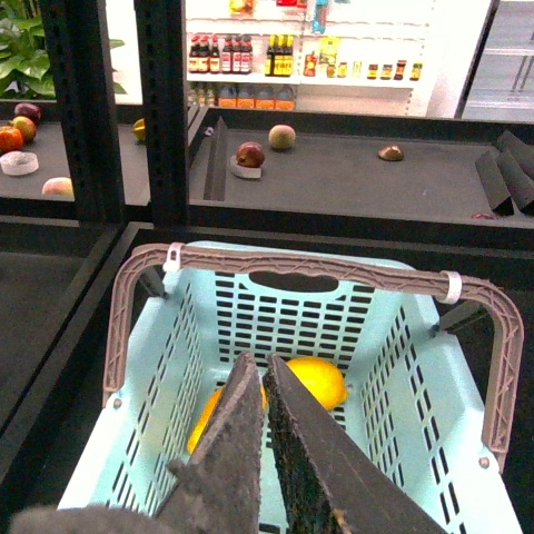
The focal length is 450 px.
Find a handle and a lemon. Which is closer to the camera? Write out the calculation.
Handle: at (447, 286), depth: about 29.6 cm
Lemon: at (318, 375), depth: about 54.1 cm
Comparison: 29.6 < 54.1
Closer to the camera: handle
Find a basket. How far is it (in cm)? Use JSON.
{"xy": [412, 411], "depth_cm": 41.4}
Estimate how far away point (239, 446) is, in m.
0.069
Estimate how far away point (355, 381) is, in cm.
58.3
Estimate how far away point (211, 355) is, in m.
0.611
